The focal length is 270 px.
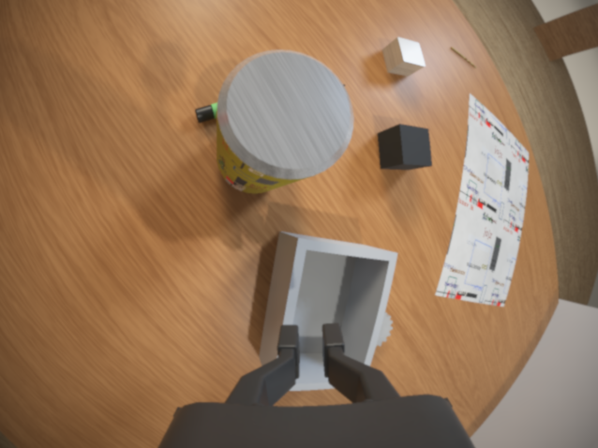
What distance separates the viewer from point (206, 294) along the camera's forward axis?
0.22 meters

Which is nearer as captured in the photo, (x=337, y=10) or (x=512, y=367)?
(x=337, y=10)

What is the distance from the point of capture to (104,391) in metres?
0.19

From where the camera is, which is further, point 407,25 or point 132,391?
point 407,25

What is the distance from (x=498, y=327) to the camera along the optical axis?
0.37 m

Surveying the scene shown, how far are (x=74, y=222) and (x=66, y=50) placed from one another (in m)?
0.18

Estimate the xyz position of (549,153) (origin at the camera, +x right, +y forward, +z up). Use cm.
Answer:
(214.4, 152.8, 60.5)

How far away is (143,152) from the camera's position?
19.8 cm

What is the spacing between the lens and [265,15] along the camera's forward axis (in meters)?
0.22

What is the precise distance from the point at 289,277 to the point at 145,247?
0.414ft

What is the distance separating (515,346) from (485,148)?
1.402 ft

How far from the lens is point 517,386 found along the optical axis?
418mm

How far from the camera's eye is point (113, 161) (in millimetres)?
190

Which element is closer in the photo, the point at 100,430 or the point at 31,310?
the point at 31,310

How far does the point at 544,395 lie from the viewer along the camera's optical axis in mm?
343

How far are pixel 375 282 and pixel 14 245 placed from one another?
0.35 metres

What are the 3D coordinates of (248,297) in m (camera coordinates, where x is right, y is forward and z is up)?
(-0.045, 0.233, -0.066)
